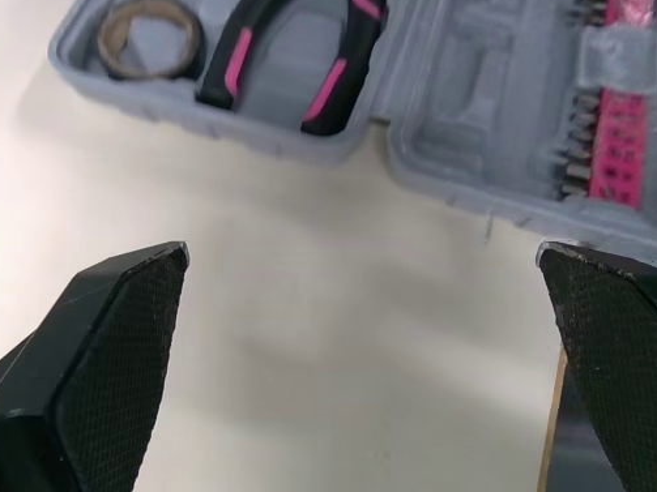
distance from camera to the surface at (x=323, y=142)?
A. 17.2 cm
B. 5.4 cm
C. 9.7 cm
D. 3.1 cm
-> A
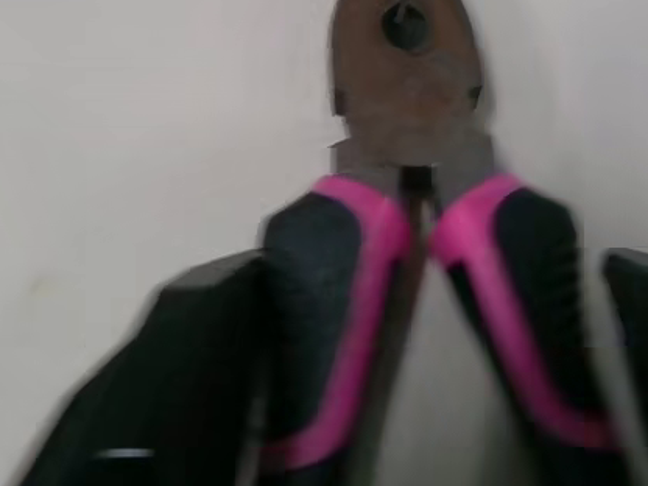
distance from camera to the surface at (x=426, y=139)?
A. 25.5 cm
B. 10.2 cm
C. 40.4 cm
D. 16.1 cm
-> B
